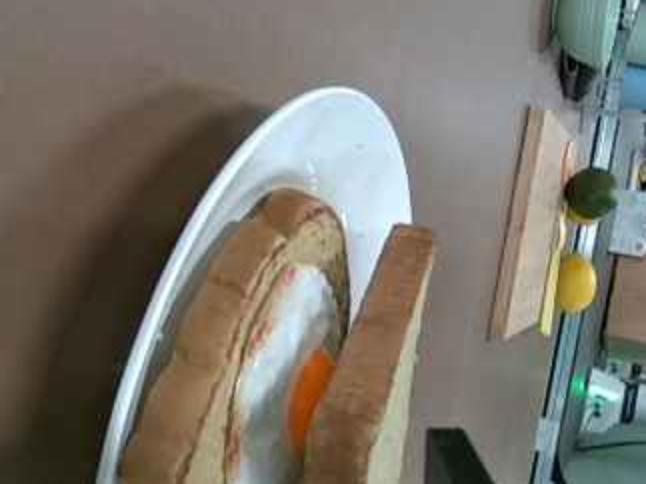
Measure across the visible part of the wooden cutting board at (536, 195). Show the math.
Real span ≈ 23.8 cm
Edge pixels: (513, 334), (551, 114)
Apparent span = √((551 − 513)² + (334 − 114)²) = 223 px
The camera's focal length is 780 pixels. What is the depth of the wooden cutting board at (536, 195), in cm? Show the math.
Depth = focal length × real span ÷ apparent span = 780 × 23.8 ÷ 223 = 83.2 cm
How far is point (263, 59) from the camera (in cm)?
28.1
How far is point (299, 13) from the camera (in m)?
0.30
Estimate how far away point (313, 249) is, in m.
0.28
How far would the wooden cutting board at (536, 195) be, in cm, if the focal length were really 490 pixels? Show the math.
Depth = focal length × real span ÷ apparent span = 490 × 23.8 ÷ 223 = 52.3 cm
